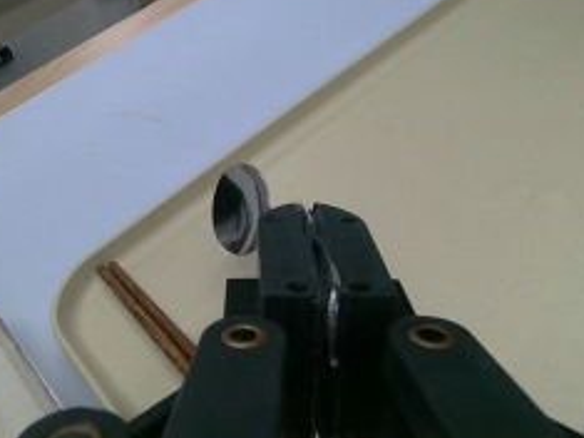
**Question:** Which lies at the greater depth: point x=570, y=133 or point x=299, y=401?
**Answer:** point x=570, y=133

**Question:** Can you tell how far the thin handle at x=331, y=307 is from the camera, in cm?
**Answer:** 8.3

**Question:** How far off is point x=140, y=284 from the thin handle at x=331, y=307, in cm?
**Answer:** 18.3

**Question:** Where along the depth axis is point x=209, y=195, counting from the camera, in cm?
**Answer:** 28.3

